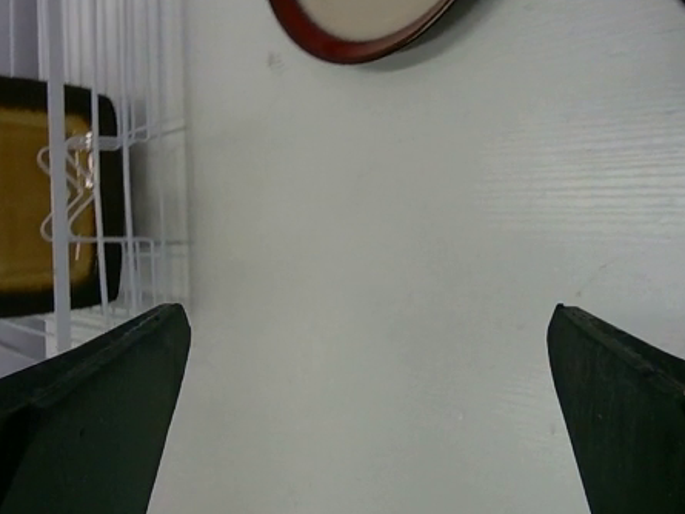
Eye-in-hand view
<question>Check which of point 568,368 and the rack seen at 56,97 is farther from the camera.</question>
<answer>the rack seen at 56,97</answer>
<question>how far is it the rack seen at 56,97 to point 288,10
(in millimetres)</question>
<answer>183 mm</answer>
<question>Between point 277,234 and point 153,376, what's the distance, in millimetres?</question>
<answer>310 mm</answer>
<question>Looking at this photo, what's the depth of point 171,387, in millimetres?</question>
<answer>141 mm</answer>
